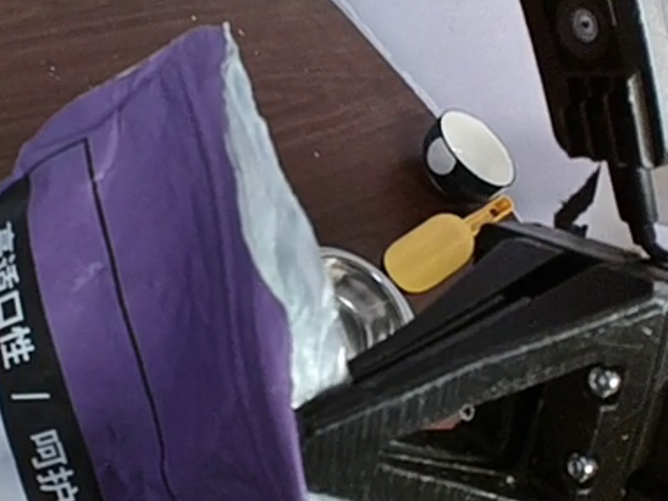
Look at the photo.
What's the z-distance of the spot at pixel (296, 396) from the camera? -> approx. 10.4 centimeters
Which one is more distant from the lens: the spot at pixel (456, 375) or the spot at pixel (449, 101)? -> the spot at pixel (449, 101)
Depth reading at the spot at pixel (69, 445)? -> approx. 11.7 centimeters
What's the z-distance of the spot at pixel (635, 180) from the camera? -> approx. 13.0 centimeters
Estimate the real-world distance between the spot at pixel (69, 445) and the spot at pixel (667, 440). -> approx. 13.7 centimeters
